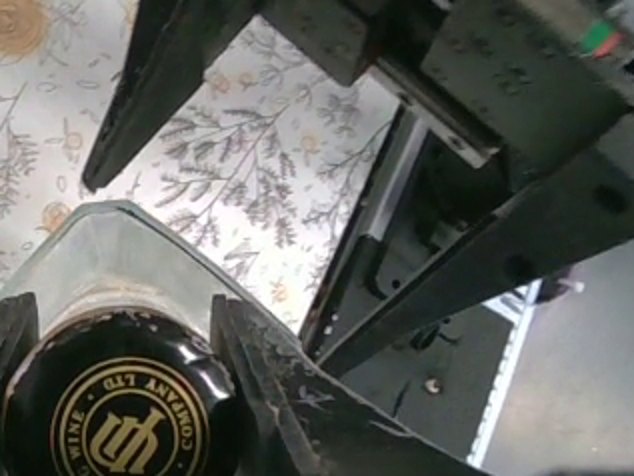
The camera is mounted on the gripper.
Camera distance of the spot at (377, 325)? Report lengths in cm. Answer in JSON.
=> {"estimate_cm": 23.6}
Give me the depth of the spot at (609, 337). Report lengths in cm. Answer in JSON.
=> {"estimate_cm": 63.1}
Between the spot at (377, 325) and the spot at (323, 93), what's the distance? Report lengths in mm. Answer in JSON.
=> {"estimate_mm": 334}
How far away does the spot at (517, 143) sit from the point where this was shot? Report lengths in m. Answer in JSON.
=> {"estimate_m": 0.212}
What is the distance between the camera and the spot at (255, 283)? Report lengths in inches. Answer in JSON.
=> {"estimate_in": 19.7}
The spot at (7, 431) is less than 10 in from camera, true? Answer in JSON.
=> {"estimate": true}
